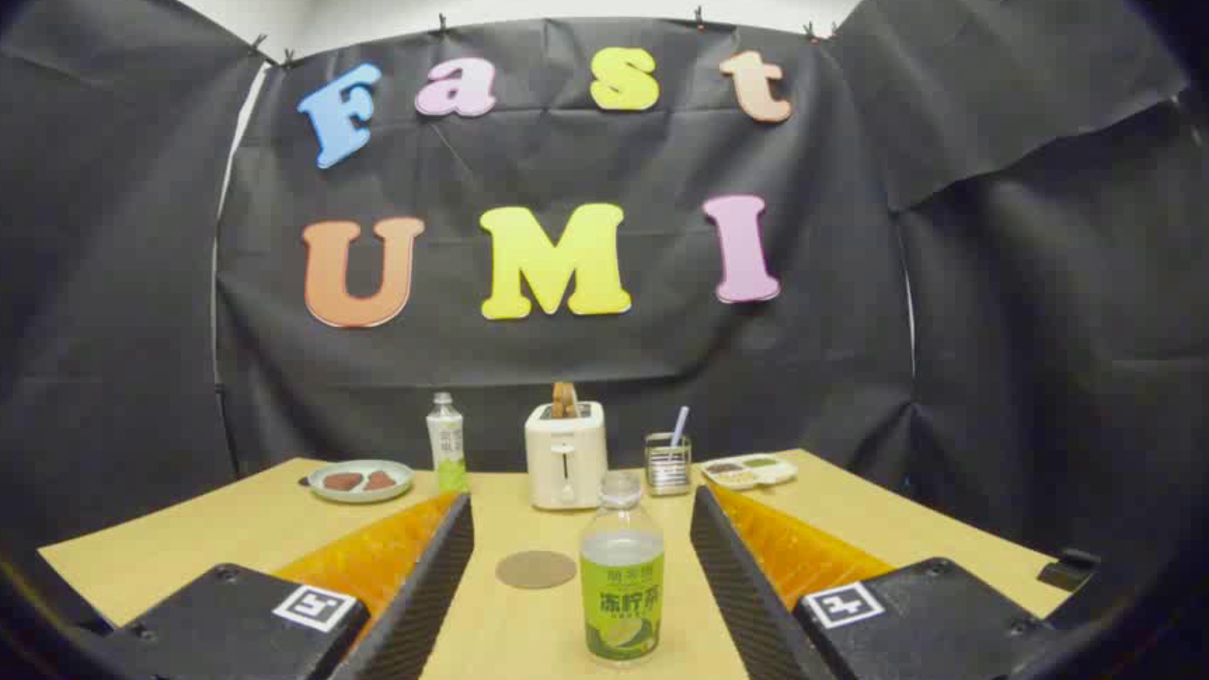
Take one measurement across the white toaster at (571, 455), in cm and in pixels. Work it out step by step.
Physical size ≈ 11.7 cm
Endpoints: (526, 458), (604, 454)
Apparent size = √((604 − 526)² + (458 − 454)²) = 78 px
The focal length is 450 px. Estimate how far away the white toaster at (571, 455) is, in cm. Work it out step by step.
Distance = focal length × physical size / apparent size = 450 × 11.7 / 78 = 67.5 cm
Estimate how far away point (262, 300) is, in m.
0.929
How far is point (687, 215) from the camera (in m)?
1.012
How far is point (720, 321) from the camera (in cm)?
98.4
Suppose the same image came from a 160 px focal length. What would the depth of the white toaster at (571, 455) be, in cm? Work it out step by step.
Distance = focal length × physical size / apparent size = 160 × 11.7 / 78 = 24.0 cm
